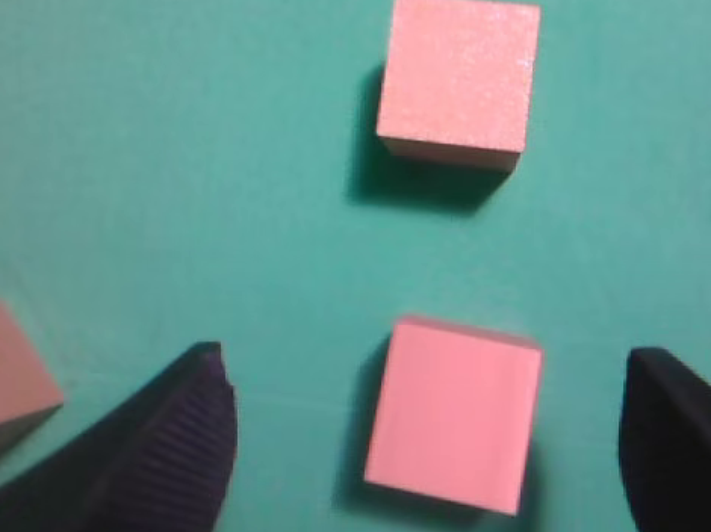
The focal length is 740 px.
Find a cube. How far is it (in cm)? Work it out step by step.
Position in the image: (453, 413)
Endpoints: (378, 399), (531, 430)
Apparent size = √((531 − 378)² + (430 − 399)²) = 156 px
True size ≈ 3.0 cm
Depth = focal length × true size ÷ apparent size = 740 × 3.0 ÷ 156 = 14.2 cm
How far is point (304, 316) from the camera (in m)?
0.177
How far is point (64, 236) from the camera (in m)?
0.182
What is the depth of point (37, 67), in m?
0.187
